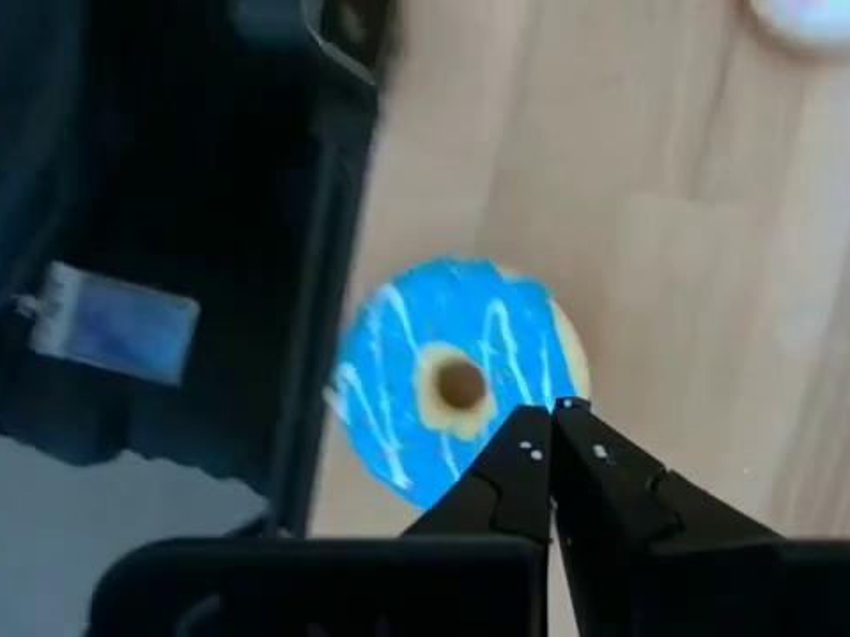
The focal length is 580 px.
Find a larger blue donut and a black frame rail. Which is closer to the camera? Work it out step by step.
Larger blue donut: at (455, 379), depth ≈ 18.8 cm
Black frame rail: at (321, 266), depth ≈ 21.3 cm
Depths: 18.8 < 21.3
Closer: larger blue donut
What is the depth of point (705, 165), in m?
0.182
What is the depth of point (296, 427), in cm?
22.1
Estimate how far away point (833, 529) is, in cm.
18.3
